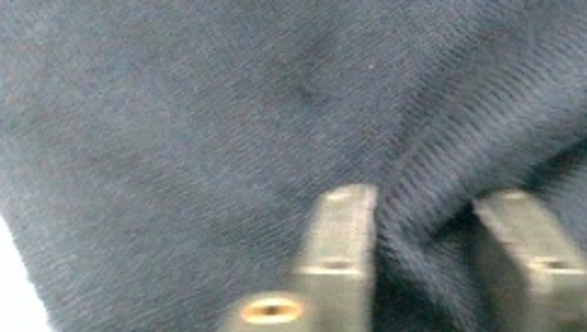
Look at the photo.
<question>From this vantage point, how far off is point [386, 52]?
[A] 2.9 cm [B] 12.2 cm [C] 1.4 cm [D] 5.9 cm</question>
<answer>B</answer>
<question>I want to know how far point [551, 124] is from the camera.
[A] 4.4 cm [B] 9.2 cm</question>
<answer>B</answer>
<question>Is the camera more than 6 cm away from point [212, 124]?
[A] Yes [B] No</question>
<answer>A</answer>
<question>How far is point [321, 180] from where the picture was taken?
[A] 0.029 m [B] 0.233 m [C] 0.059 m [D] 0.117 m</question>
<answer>D</answer>
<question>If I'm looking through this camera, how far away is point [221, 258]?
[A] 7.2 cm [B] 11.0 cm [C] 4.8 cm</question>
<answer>B</answer>
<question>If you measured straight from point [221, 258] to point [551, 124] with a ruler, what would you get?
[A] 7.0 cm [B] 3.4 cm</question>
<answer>A</answer>
